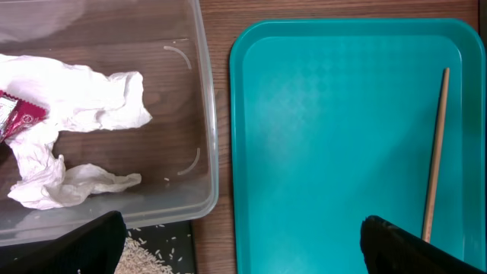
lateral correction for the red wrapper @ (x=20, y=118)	left
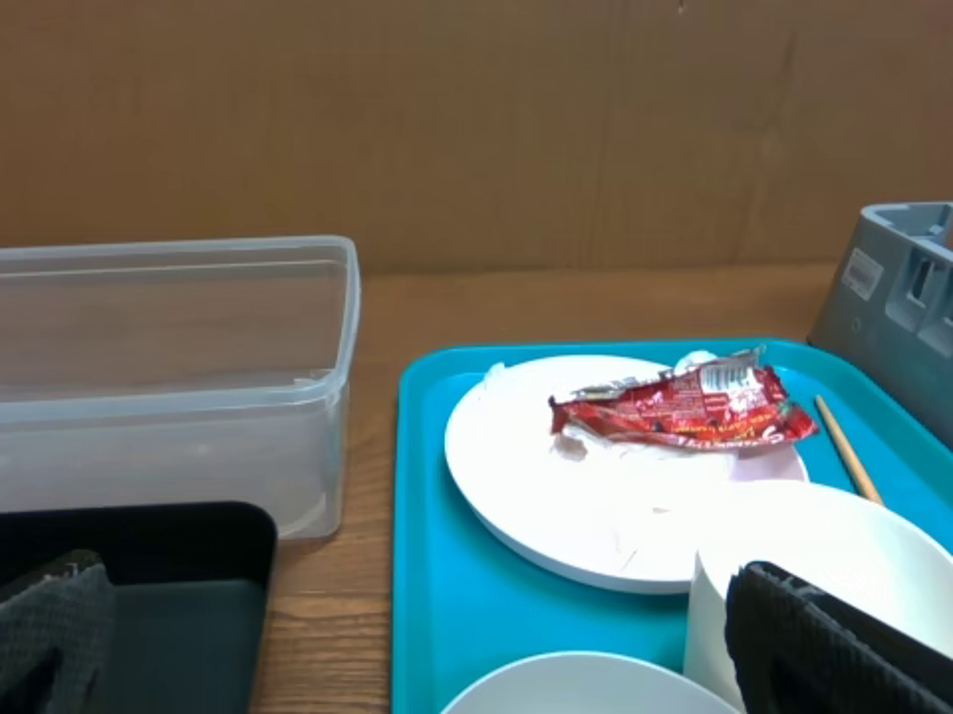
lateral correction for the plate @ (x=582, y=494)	right
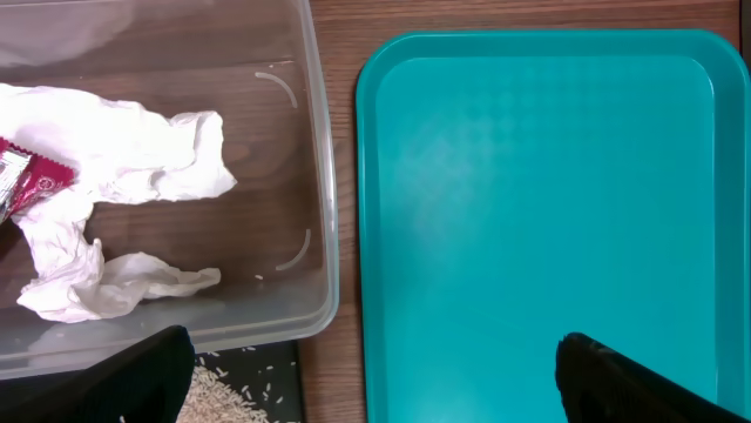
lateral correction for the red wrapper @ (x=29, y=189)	left
